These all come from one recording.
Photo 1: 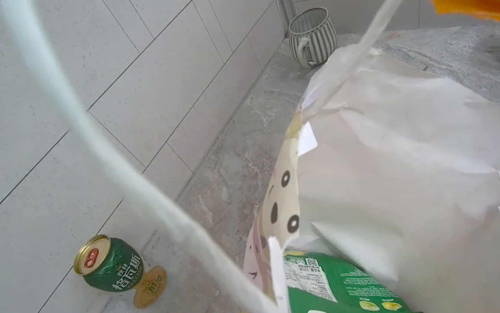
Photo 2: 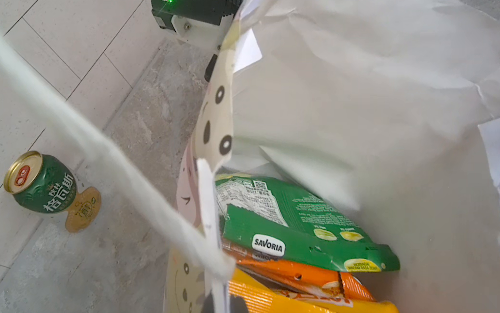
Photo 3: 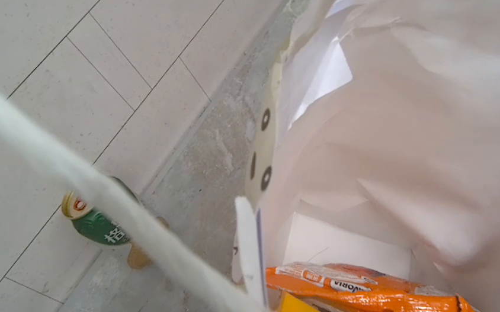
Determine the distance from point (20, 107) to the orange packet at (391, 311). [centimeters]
41.0 centimetres

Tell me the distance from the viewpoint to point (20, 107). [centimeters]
43.6 centimetres

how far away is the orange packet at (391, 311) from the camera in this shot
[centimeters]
22.6 centimetres

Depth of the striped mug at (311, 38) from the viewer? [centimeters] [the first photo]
62.9 centimetres

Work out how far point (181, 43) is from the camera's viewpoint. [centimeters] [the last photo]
56.2 centimetres

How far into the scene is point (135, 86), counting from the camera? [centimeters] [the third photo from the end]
52.8 centimetres

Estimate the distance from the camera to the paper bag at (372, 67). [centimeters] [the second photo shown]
18.4 centimetres

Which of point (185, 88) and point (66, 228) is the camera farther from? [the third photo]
point (185, 88)

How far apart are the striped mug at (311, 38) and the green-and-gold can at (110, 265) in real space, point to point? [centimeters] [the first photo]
52.8 centimetres

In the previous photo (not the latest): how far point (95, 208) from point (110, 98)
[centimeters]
20.2 centimetres

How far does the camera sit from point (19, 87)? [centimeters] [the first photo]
41.7 centimetres

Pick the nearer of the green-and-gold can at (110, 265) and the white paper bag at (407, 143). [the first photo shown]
the white paper bag

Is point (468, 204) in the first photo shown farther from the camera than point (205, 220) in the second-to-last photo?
yes

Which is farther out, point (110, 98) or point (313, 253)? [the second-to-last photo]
point (110, 98)

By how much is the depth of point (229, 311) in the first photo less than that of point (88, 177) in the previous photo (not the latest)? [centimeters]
10.8 centimetres

